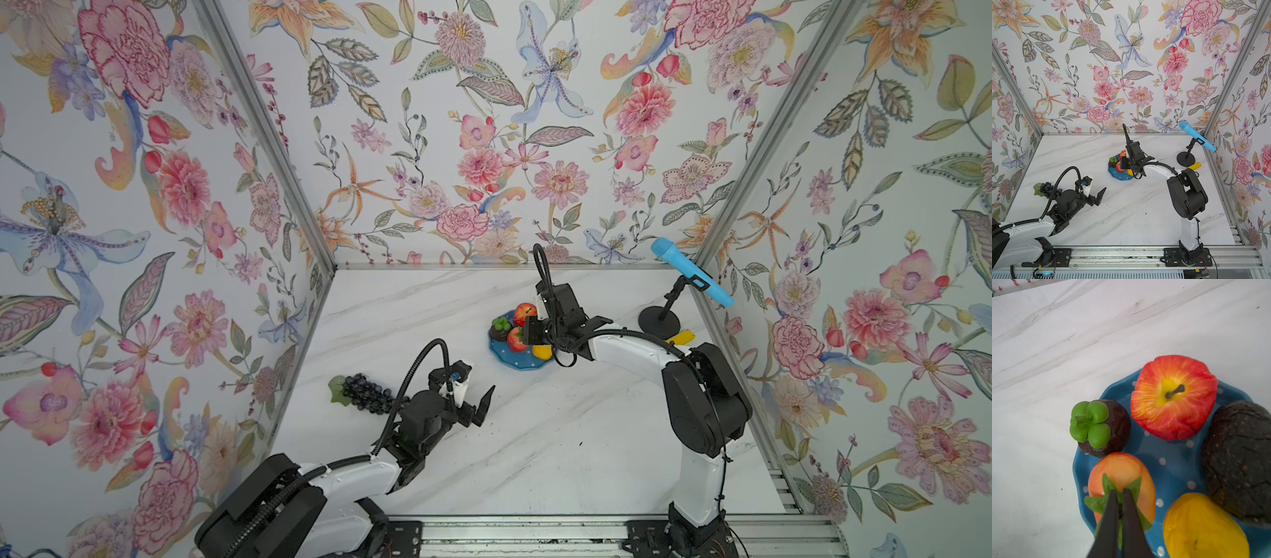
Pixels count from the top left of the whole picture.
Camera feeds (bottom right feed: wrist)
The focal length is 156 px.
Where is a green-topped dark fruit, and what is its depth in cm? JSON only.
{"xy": [1099, 426], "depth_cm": 14.0}
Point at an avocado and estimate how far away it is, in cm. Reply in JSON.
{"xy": [1249, 462], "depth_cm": 9.5}
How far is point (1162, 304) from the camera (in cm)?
22.3
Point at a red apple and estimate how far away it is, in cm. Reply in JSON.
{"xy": [1173, 397], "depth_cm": 11.2}
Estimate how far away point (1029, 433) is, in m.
0.27
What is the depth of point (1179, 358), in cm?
11.5
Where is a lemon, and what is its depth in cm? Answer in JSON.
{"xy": [1203, 527], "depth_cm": 10.5}
